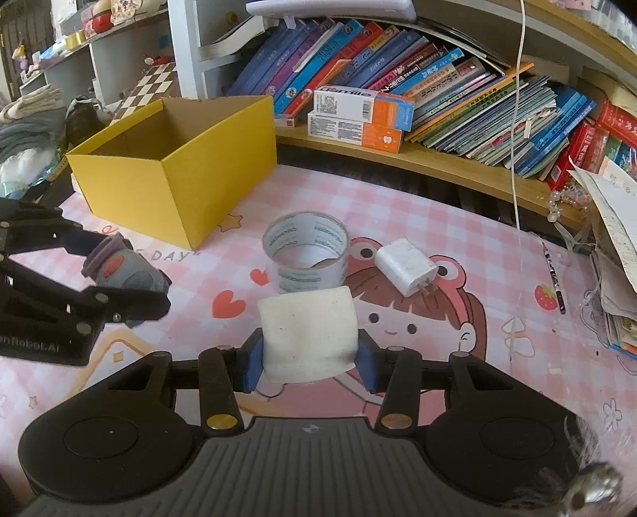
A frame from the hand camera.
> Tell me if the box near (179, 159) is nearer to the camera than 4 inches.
No
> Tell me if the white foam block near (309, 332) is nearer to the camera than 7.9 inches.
Yes
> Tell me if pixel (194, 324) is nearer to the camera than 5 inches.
No
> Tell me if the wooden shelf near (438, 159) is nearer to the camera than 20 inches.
Yes
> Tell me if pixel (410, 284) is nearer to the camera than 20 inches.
Yes
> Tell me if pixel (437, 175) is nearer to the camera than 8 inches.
No
